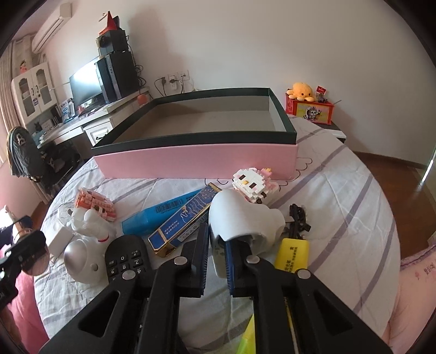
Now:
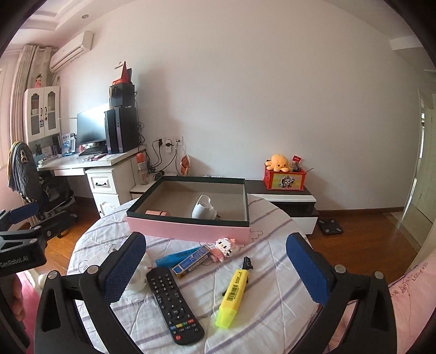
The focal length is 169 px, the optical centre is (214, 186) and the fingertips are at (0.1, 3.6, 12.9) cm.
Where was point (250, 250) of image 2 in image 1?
[298, 192]
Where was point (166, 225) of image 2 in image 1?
[151, 155]
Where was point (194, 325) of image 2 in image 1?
out of view
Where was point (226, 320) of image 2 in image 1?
out of view
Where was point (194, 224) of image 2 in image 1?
[195, 144]
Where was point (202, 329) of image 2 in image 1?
out of view
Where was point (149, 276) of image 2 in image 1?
[108, 257]
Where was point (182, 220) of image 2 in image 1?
[175, 140]
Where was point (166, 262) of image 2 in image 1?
[137, 225]
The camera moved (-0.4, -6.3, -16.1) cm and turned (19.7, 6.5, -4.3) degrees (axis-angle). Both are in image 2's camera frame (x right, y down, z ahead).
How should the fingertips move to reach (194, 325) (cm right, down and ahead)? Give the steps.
Same point in image 1: out of view, so can't triangulate
Estimated depth: about 16.9 cm
Right of the camera: about -2.8 cm
Down from the camera: about 18.9 cm
Offset = (right, down, depth) - fingertips = (-2.8, 18.9, 16.9) - (0.1, 3.6, 12.9) = (-2.9, 15.3, 4.0) cm
Would the fingertips close on that exact spot? no
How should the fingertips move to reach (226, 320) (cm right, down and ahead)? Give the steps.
Same point in image 1: out of view, so can't triangulate
Estimated depth: about 17.5 cm
Right of the camera: about 1.6 cm
Down from the camera: about 18.3 cm
Offset = (right, down, depth) - fingertips = (1.6, 18.3, 17.5) - (0.1, 3.6, 12.9) = (1.5, 14.7, 4.6) cm
Would the fingertips close on that exact spot? no
